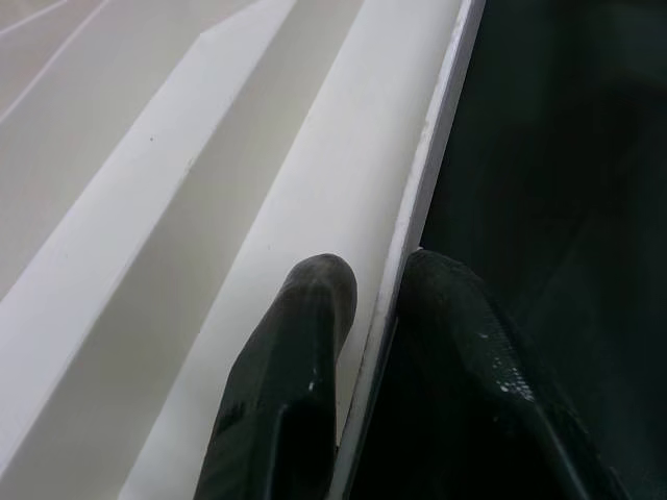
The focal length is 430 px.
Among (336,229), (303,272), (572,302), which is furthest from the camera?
(336,229)

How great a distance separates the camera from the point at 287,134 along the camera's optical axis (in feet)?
0.620

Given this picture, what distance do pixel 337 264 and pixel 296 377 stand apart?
0.029 m

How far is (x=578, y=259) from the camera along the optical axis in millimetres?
120

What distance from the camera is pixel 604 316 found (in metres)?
0.110

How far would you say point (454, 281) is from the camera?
7.5cm

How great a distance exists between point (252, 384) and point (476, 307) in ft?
0.121

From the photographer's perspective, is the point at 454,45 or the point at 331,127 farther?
the point at 331,127

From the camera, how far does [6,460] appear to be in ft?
0.331

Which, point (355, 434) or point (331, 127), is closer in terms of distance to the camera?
point (355, 434)

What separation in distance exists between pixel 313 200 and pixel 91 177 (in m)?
0.114

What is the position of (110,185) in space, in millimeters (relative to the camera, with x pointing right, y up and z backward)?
(-106, 30, -197)

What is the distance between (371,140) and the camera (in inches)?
7.02

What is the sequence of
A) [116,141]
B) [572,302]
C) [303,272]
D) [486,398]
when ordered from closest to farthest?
1. [486,398]
2. [303,272]
3. [572,302]
4. [116,141]

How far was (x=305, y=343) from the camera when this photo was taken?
0.064 m

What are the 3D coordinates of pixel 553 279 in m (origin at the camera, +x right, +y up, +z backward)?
(0.061, -0.008, -0.118)

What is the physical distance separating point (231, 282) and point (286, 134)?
0.073 meters

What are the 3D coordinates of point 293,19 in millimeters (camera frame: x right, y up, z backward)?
(-22, 114, -208)

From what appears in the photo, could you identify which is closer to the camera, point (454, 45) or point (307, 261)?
point (307, 261)

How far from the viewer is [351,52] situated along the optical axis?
0.685 feet

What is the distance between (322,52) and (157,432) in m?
0.179

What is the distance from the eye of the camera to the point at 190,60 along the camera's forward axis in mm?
235

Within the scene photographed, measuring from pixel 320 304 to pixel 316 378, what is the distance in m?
0.013
